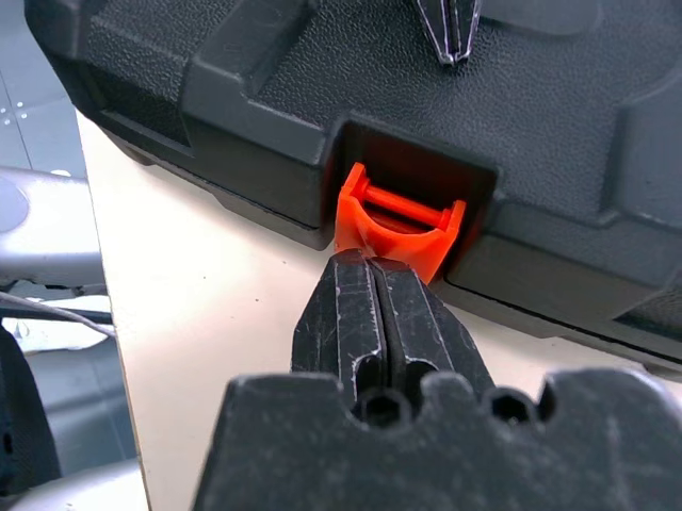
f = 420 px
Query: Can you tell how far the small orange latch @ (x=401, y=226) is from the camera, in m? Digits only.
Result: 0.101
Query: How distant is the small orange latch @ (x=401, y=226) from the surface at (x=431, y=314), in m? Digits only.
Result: 0.034
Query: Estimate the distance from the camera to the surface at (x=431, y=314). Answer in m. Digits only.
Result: 0.071
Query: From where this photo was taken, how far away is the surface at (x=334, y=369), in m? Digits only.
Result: 0.060
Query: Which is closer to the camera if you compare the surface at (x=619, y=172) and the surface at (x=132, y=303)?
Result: surface at (x=619, y=172)
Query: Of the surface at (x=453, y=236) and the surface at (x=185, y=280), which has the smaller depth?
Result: surface at (x=453, y=236)
